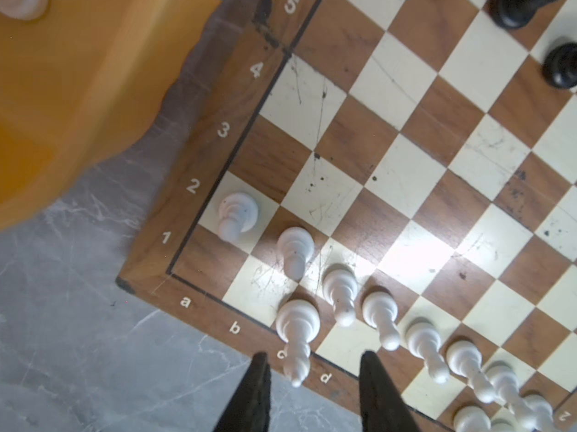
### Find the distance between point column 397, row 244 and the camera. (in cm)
Close to 13.5 centimetres.

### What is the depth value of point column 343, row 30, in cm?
Approximately 11.0 centimetres.

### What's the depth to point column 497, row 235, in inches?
5.2 inches from the camera.

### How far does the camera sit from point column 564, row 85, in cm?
Maybe 10.6 centimetres.

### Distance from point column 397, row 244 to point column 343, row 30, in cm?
Straight line: 8.5 centimetres.

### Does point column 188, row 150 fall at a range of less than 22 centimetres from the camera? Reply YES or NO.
YES

